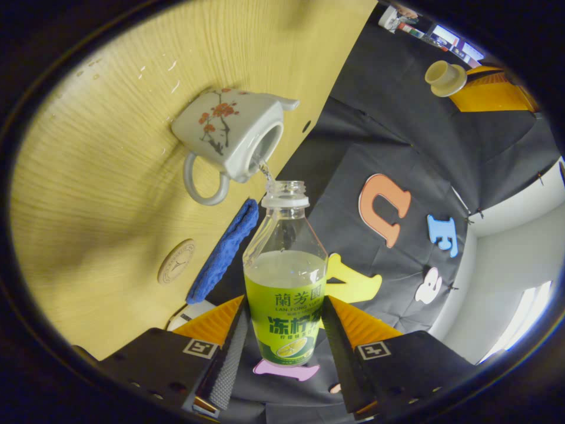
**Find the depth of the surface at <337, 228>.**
72.5 centimeters from the camera.

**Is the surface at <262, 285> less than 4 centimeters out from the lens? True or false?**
False.

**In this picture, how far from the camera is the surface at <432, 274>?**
Maybe 79.3 centimeters.

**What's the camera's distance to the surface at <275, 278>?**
Estimated at 10.4 centimeters.

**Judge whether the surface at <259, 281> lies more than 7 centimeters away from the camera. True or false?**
True.

